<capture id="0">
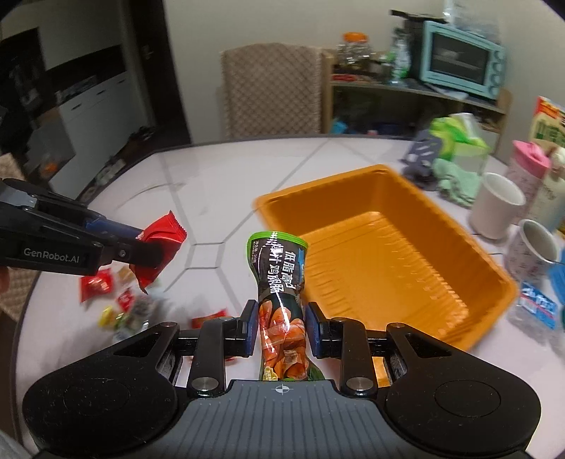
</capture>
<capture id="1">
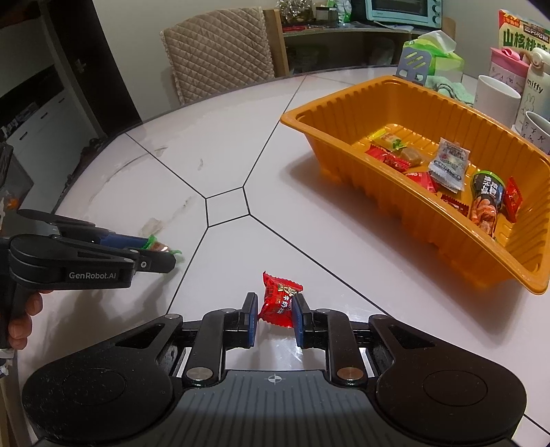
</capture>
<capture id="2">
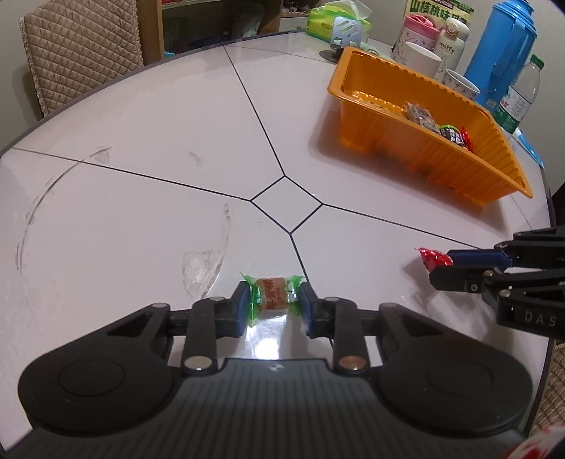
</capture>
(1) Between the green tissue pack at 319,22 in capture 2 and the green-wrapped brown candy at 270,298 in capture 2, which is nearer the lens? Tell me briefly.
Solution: The green-wrapped brown candy, by the look of it.
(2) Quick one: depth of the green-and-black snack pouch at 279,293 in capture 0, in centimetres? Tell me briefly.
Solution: It's roughly 14.5 centimeters from the lens.
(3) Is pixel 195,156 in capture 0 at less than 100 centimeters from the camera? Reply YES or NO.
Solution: YES
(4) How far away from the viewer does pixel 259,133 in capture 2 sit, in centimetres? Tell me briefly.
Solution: Close to 27.8 centimeters.
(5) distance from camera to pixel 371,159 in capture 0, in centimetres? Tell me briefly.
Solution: 51.7 centimeters from the camera.
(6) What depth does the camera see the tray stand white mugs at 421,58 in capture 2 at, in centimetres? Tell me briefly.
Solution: Roughly 37.9 centimeters from the viewpoint.
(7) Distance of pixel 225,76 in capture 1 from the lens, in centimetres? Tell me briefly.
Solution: The depth is 93.4 centimeters.
